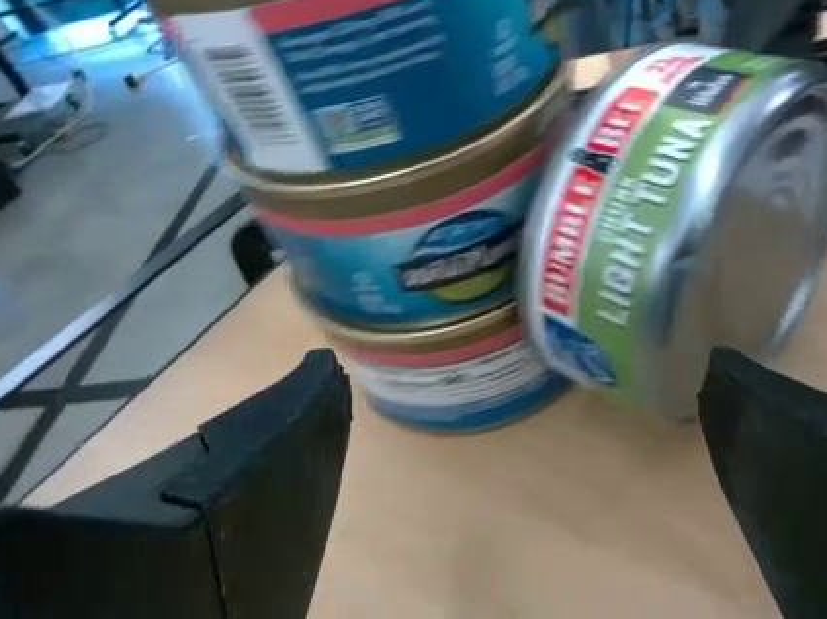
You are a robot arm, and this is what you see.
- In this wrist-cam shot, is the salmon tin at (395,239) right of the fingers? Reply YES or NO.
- NO
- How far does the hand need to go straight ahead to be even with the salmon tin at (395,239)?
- 0.028 m
